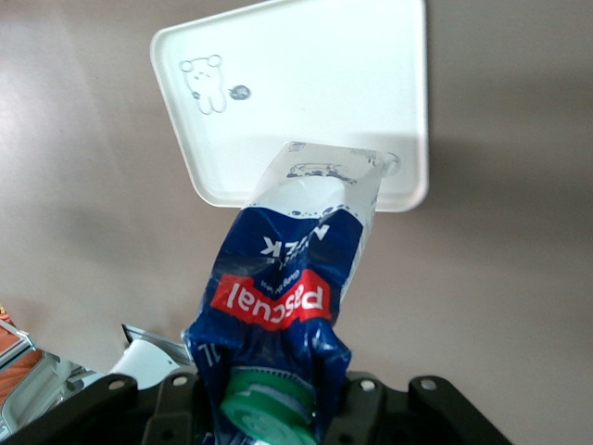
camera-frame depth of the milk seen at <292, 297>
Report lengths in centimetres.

approx. 11.7 cm

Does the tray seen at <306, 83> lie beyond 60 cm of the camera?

no

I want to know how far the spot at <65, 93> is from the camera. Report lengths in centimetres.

approx. 52.9 cm

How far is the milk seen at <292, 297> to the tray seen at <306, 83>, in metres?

approx. 0.305 m

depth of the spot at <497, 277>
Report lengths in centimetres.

approx. 38.9 cm

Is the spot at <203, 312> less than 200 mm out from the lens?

yes

